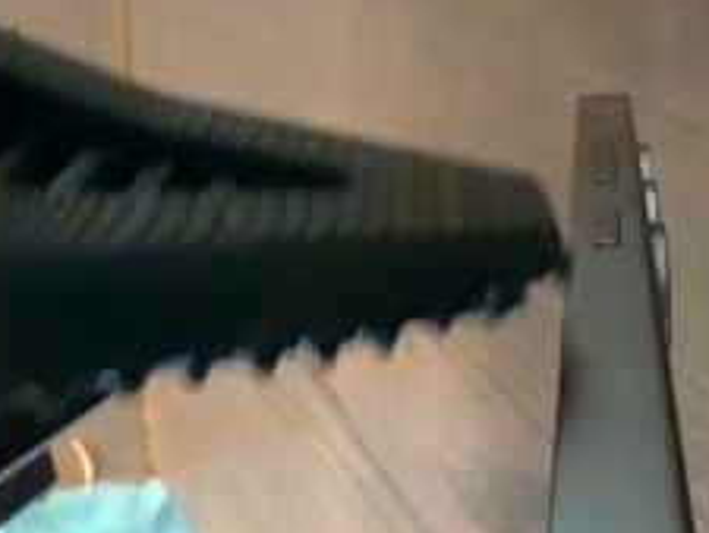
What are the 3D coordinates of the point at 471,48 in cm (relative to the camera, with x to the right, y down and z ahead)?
(3.6, -6.5, 31.3)

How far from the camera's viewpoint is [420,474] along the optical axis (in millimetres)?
371

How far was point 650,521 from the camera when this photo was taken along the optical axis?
0.076m

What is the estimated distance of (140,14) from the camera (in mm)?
683

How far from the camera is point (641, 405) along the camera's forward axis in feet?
0.286

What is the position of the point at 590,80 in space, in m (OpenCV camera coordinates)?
(0.060, -0.048, 0.257)

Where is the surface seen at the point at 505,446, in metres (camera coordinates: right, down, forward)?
(0.047, 0.056, 0.314)

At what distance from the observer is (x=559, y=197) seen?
0.273m

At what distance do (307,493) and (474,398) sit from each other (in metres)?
0.178

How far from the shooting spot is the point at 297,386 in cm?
48.3

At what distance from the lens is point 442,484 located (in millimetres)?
356

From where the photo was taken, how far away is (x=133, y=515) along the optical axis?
0.896m

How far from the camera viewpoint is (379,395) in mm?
398
